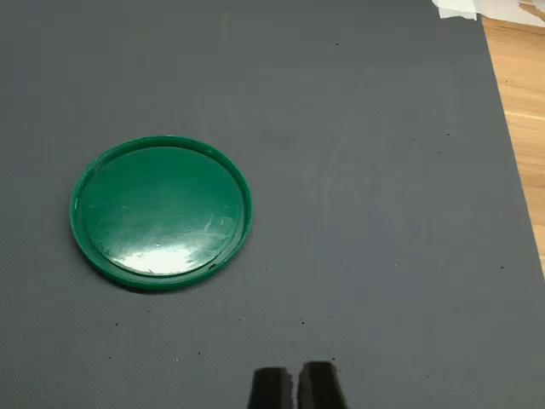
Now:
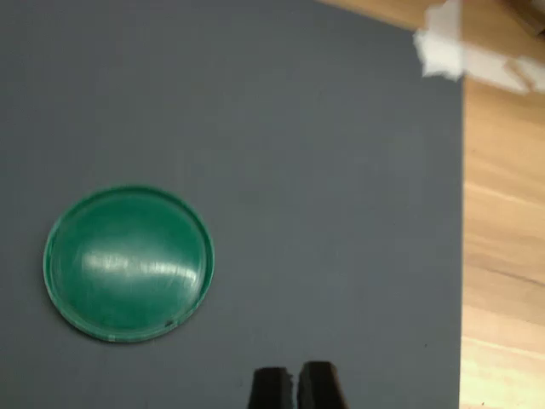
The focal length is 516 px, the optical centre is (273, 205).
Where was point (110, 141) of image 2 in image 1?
[126, 103]
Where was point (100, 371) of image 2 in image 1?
[142, 322]
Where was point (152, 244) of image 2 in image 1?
[183, 193]
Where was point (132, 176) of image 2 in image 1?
[153, 133]
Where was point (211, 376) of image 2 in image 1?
[265, 318]
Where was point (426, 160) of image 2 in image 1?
[459, 94]
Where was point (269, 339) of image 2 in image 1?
[323, 276]
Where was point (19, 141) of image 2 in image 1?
[33, 111]
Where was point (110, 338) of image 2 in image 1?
[146, 286]
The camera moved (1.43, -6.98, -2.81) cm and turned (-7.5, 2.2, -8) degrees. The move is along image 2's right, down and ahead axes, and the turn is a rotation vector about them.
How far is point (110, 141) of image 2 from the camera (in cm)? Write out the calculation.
In image 1: (126, 103)
Lens distortion: small
Corrected for the turn = (126, 103) rotated by (7.5, -2.2, 8) degrees = (120, 7)
Disparity in y = 7 - 141 = -134 px
Pixels from centre = 7 - 205 = -198 px
Depth = (focal length * move down - pixels from centre * move ahead) / disparity = (516 * (-6.98) - (-198) * (-2.81)) / (-134) = (-3601.68 - 556.38) / (-134) = -4158.06 / (-134) = 31.0 cm
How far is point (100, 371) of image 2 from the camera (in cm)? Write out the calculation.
In image 1: (142, 322)
Lens distortion: small
Corrected for the turn = (142, 322) rotated by (7.5, -2.2, 8) degrees = (113, 233)
Disparity in y = 233 - 371 = -138 px
Pixels from centre = 233 - 205 = 28 px
Depth = (focal length * move down - pixels from centre * move ahead) / disparity = (516 * (-6.98) - 28 * (-2.81)) / (-138) = (-3601.68 - (-78.68)) / (-138) = -3523 / (-138) = 25.5 cm
